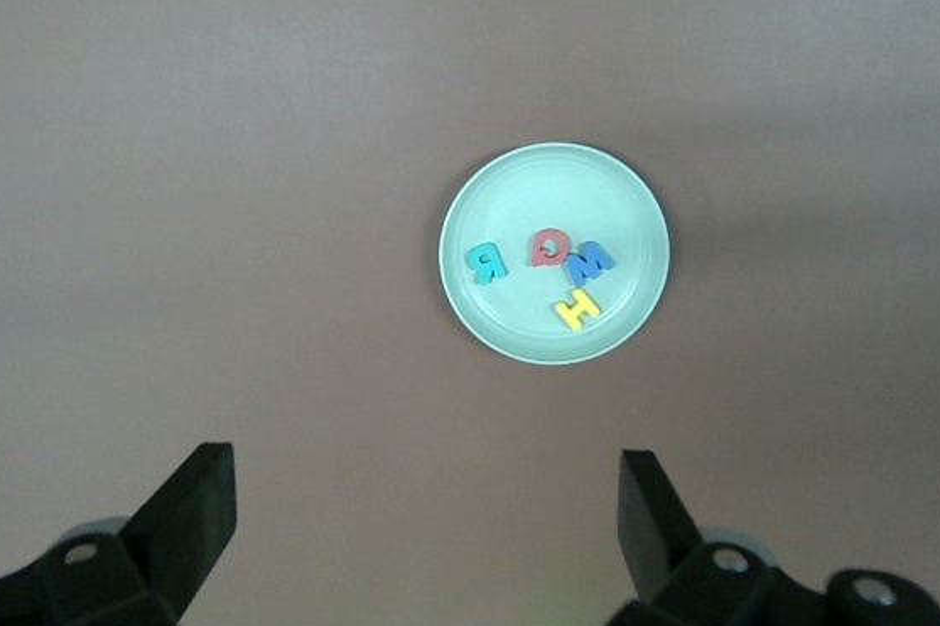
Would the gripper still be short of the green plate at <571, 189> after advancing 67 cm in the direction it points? No.
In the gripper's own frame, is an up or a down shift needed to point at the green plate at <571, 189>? Up.
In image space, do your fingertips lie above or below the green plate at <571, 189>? Below.
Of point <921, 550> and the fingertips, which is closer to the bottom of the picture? Point <921, 550>.
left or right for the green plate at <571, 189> right
